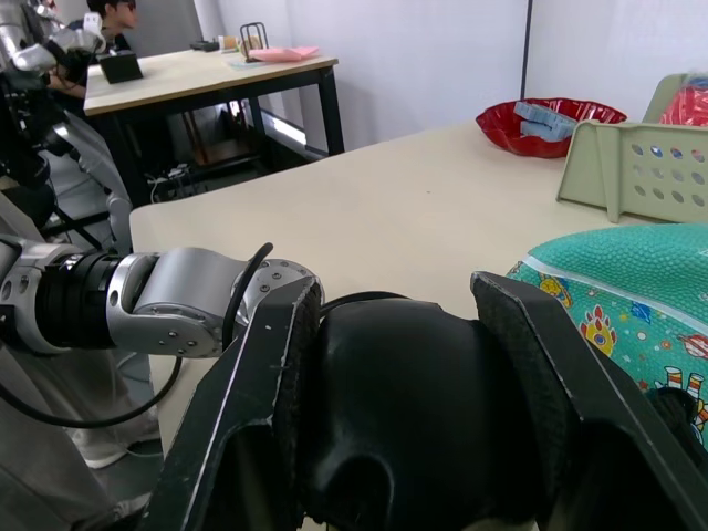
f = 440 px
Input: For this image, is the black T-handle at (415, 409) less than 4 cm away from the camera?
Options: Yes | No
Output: No
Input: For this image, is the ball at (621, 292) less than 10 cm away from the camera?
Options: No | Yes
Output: No
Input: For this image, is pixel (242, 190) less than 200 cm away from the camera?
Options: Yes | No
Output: Yes
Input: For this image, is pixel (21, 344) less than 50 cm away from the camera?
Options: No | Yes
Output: Yes
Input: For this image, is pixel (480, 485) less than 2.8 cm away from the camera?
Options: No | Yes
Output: No
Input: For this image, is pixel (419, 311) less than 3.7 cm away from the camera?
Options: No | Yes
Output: No
